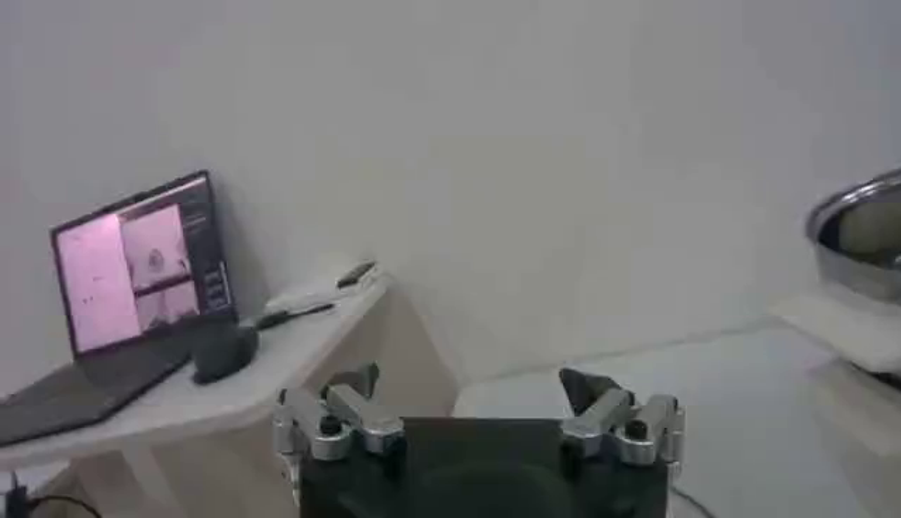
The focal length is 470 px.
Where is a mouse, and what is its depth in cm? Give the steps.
Position in the image: (223, 355)
Endpoints: (195, 368), (258, 336)
Size in the image = sqrt((258 - 195)^2 + (368 - 336)^2) = 71 px
True size: about 7.9 cm
Distance = focal length * true size / size in the image = 470 * 7.9 / 71 = 52.3 cm
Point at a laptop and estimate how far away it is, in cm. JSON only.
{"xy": [142, 273], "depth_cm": 78.6}
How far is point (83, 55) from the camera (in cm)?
76.3
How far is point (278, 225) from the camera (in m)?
0.759
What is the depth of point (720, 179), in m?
0.589
